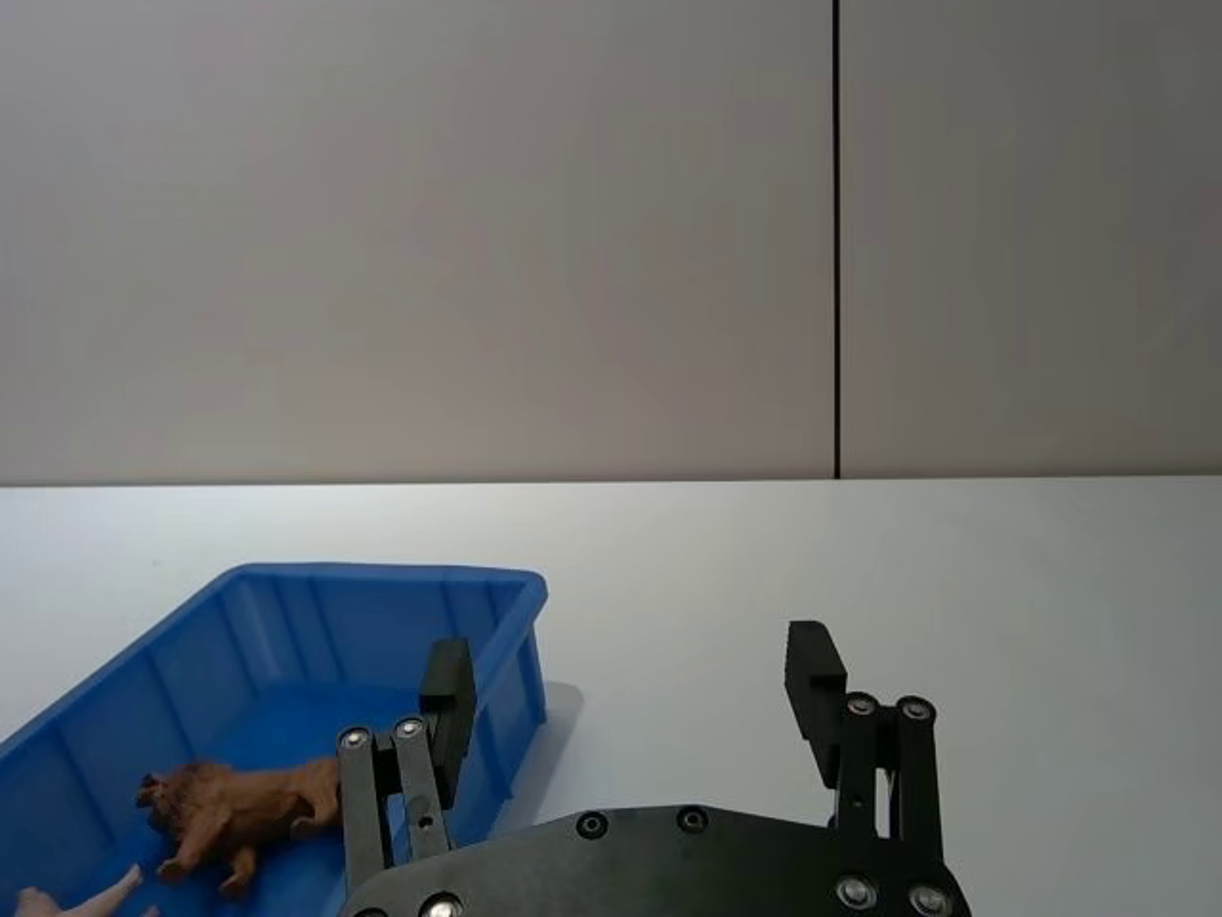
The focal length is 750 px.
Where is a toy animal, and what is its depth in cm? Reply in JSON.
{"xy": [218, 810], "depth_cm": 29.1}
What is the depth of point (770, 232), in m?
0.52
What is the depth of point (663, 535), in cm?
51.9
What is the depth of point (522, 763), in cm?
34.1
